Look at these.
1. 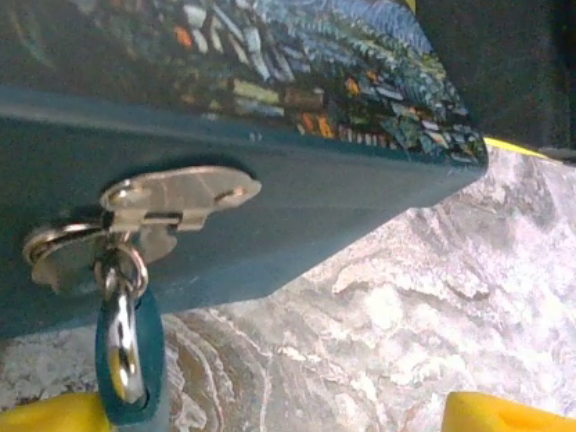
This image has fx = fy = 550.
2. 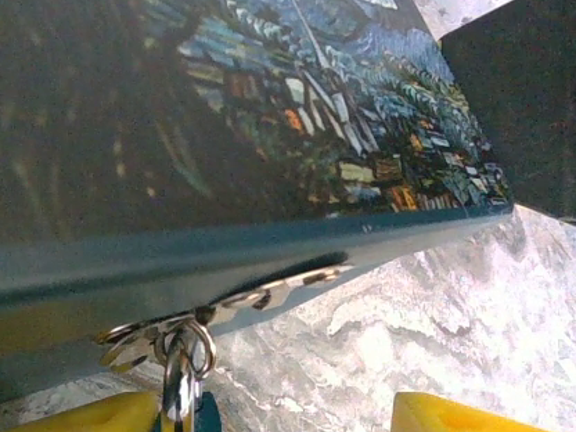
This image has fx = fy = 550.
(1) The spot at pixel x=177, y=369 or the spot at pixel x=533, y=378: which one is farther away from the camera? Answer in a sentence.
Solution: The spot at pixel x=533, y=378 is the more distant one.
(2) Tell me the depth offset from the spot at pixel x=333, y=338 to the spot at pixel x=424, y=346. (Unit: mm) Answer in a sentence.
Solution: The spot at pixel x=424, y=346 sits 45 mm further back.
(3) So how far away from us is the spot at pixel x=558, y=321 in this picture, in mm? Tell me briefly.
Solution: Approximately 393 mm.
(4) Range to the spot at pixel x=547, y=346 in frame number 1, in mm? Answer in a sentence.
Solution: Its depth is about 289 mm.
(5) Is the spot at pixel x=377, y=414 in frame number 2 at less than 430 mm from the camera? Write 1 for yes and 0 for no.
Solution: 1
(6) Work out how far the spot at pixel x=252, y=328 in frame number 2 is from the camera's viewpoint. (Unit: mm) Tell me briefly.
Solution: Around 153 mm.
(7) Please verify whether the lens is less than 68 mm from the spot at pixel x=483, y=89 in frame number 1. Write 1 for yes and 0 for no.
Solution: 0
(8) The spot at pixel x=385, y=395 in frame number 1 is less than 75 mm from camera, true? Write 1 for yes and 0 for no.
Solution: 0
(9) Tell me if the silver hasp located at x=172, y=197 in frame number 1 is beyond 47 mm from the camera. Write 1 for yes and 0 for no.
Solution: 1
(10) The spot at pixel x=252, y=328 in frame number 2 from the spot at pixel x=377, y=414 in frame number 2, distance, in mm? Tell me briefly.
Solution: Just about 57 mm.
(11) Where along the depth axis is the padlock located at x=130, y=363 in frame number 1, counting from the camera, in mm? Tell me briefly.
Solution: Approximately 73 mm.
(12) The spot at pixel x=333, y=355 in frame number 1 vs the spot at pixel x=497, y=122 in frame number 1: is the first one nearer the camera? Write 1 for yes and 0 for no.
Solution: 0
